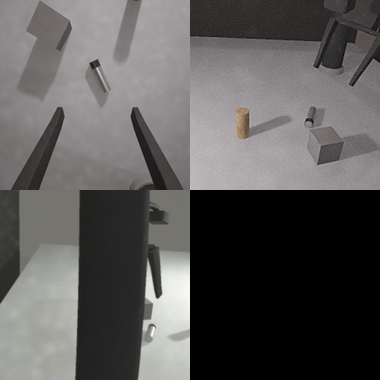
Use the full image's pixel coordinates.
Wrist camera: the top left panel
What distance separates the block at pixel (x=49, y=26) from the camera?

approx. 181 millimeters

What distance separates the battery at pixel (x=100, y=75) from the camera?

approx. 234 millimeters

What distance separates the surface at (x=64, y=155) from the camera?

approx. 291 millimeters

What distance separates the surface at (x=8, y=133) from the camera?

approx. 264 millimeters

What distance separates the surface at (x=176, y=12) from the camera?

approx. 236 millimeters

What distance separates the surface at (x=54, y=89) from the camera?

approx. 250 millimeters

